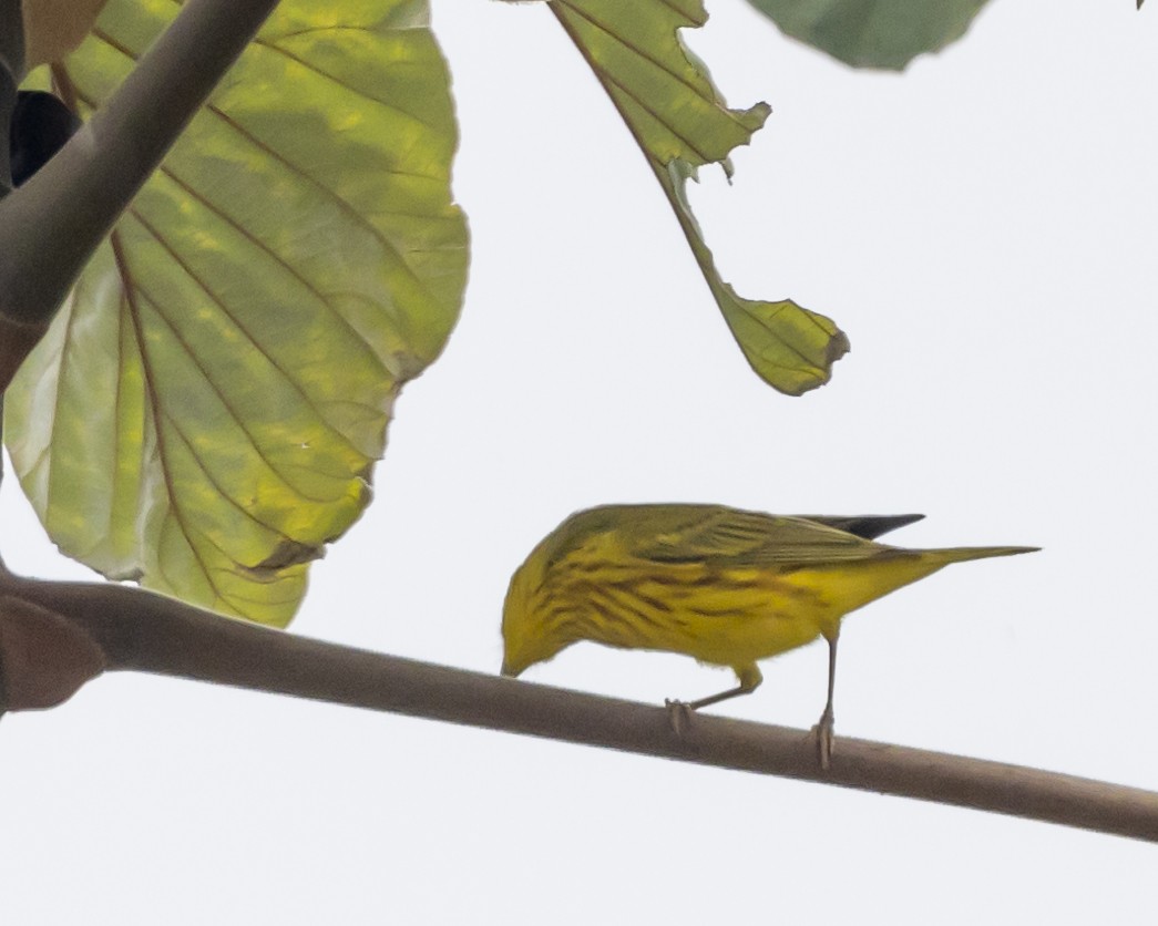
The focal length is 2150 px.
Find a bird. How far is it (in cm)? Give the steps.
Pixel: (710, 587)
Edge pixels: (506, 600), (1034, 549)
Size in the image = sqrt((1034 - 506)**2 + (600 - 549)**2) = 530 px
True size ~ 11.3 cm
Distance = focal length * true size / size in the image = 2150 * 11.3 / 530 = 45.8 cm
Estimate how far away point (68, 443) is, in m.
0.43
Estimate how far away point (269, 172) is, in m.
0.41
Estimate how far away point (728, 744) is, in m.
0.33
